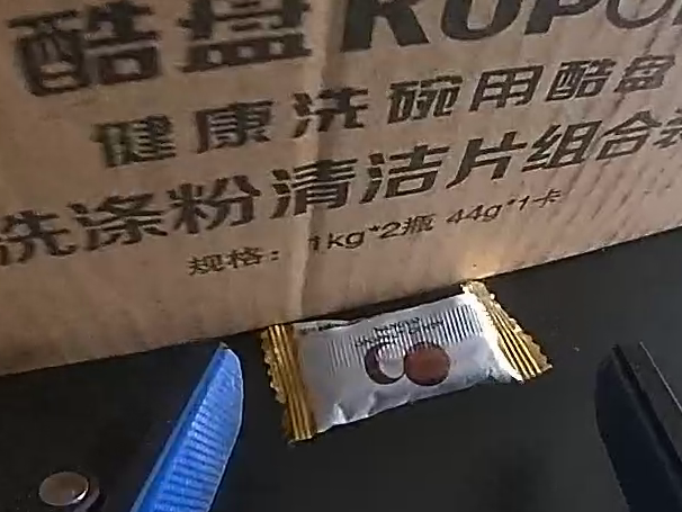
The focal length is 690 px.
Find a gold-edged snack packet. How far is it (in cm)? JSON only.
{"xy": [335, 369], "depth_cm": 13.7}
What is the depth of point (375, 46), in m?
0.09
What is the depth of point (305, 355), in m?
0.14
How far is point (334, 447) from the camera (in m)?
0.13
